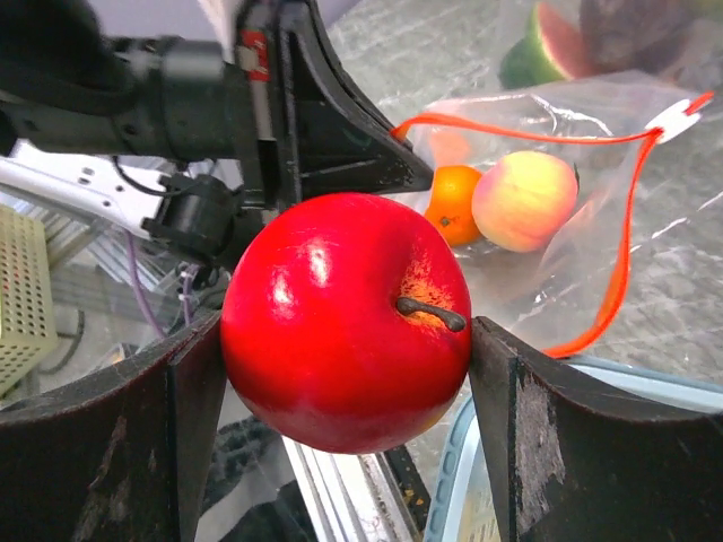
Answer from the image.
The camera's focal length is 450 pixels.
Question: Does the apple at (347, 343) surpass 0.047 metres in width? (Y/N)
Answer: Y

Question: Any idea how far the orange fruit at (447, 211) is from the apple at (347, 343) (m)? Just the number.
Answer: 0.303

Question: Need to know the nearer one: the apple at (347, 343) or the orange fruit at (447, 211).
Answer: apple

